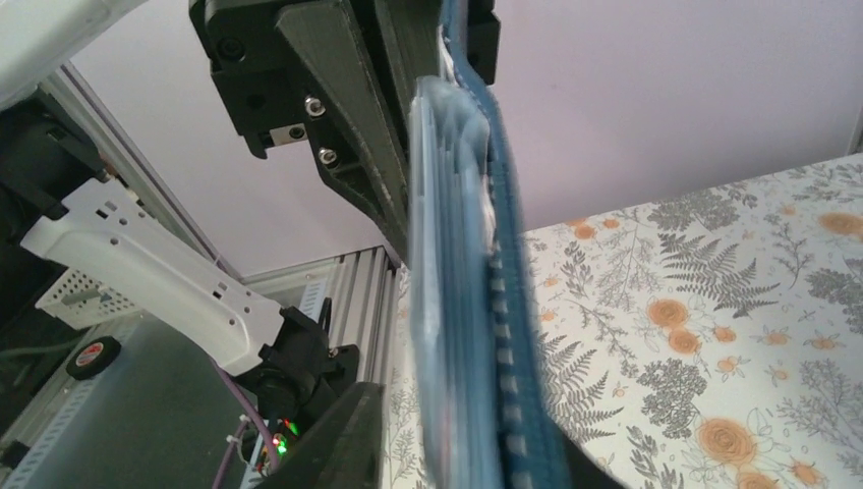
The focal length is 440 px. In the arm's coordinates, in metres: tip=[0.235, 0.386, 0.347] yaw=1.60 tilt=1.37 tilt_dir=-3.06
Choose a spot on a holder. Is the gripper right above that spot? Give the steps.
Holder: at (510, 307)
Where the gripper would land: below the picture
Gap right in the picture ≈ 0.021 m
Gap up in the picture ≈ -0.006 m, after correcting for the viewing angle (in raw pixels, the point is above the landing spot)
Picture right, in the arm's axes = (cos(yaw), sin(yaw)) = (cos(1.60), sin(1.60)) = (-0.029, 1.000)
Picture up, in the arm's axes = (-sin(yaw), cos(yaw)) = (-1.000, -0.029)
Move = gap right * picture right + gap up * picture up = 0.021 * (-0.029, 1.000) + (-0.006) * (-1.000, -0.029) = (0.005, 0.021) m
Target = tip + move = (0.235, 0.386) + (0.005, 0.021) = (0.240, 0.407) m
Distance to move = sqrt(0.005^2 + 0.021^2) = 0.022 m
Lined up (within 0.02 m)? 0.022 >= 0.02, so no
